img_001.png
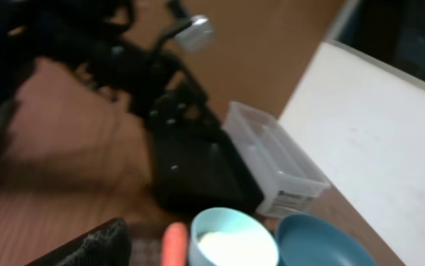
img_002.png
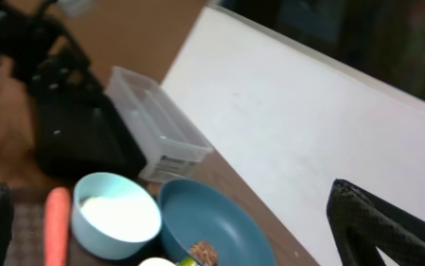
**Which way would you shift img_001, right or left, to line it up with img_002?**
left

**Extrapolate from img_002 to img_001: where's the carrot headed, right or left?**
right

